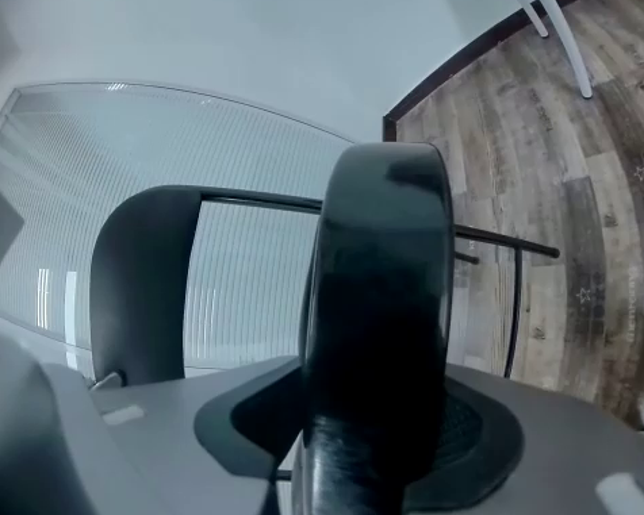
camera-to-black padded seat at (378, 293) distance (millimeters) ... 66
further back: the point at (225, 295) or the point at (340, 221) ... point at (225, 295)
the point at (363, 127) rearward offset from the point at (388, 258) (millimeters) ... 945
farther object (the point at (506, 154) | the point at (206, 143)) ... point at (206, 143)
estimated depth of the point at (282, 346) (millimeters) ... 788
